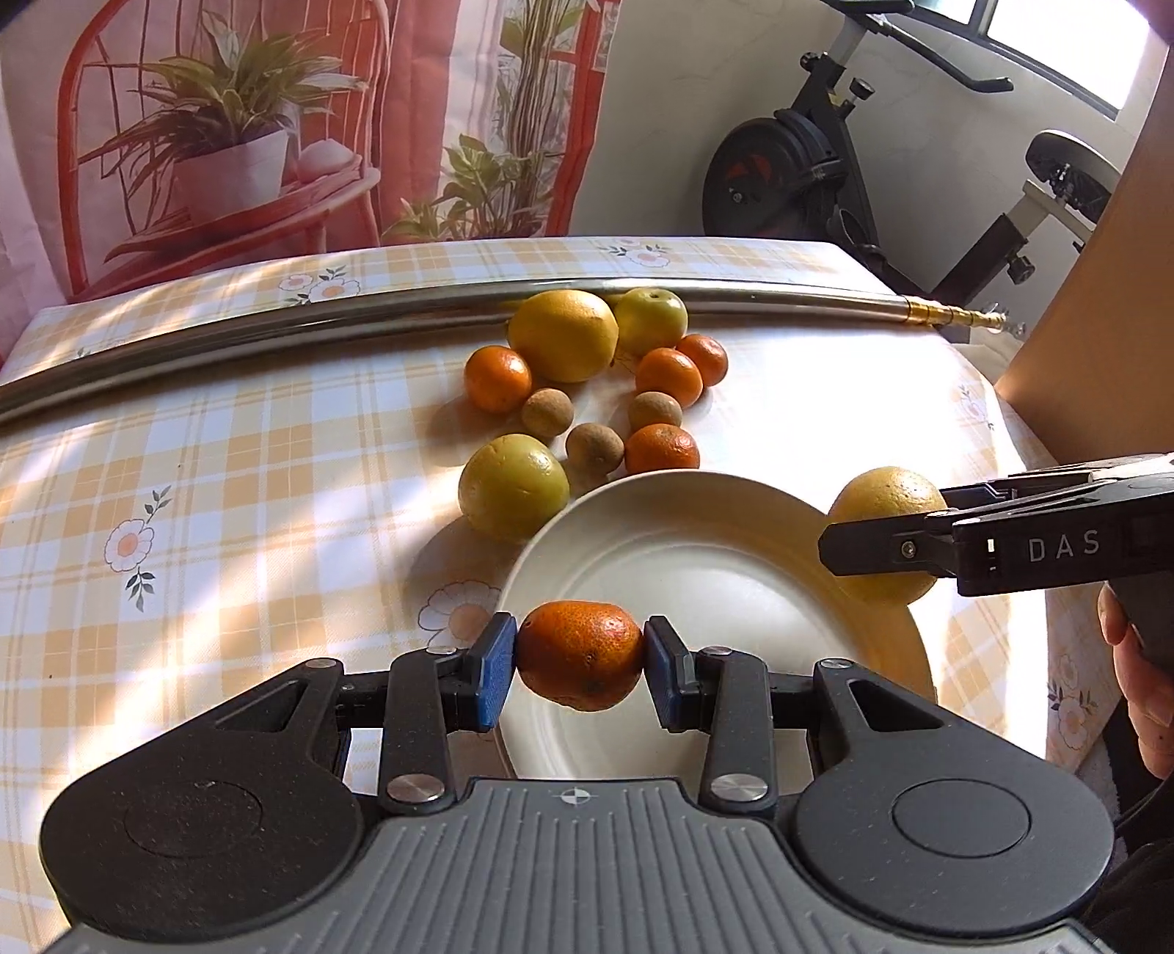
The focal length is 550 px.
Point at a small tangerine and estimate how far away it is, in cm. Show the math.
Location: (580, 652)
Edges: (576, 710), (582, 601)
Size in the image = √((582 − 576)² + (710 − 601)²) = 109 px
Physical size ≈ 2.9 cm
Distance = focal length × physical size ÷ size in the image = 550 × 2.9 ÷ 109 = 14.6 cm
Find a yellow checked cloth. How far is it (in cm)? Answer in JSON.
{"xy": [219, 478], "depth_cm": 23.8}
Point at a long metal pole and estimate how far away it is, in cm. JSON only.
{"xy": [366, 312], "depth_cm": 30.2}
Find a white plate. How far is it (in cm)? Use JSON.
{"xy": [704, 557], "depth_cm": 25.2}
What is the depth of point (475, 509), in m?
0.225
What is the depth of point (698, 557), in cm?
25.1
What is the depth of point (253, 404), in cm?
27.3
